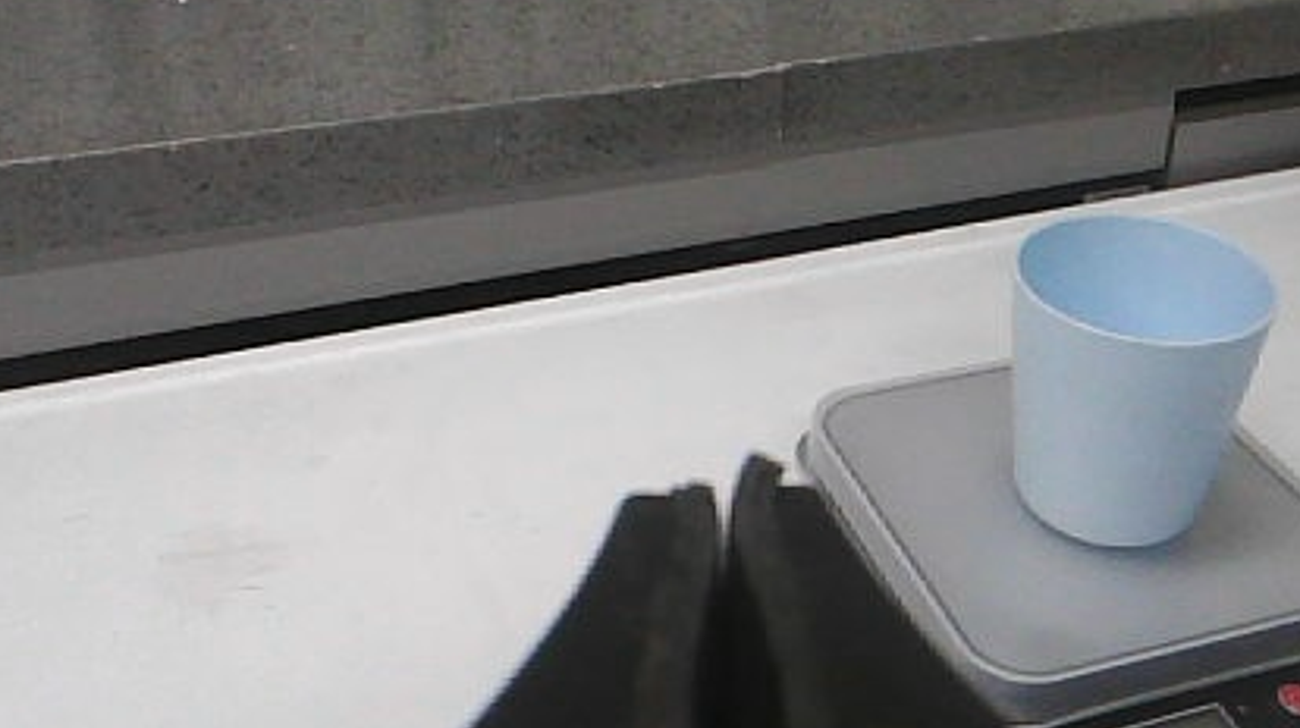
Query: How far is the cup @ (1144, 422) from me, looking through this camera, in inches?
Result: It's roughly 17.3in from the lens.
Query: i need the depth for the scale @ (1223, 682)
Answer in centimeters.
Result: About 44.8cm from the camera.
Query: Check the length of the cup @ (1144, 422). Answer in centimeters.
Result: It's 10.1cm long.
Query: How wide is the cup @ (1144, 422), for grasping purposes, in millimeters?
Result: Maybe 67mm.
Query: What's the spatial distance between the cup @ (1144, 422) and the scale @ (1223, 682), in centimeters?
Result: Estimated: 8.0cm.
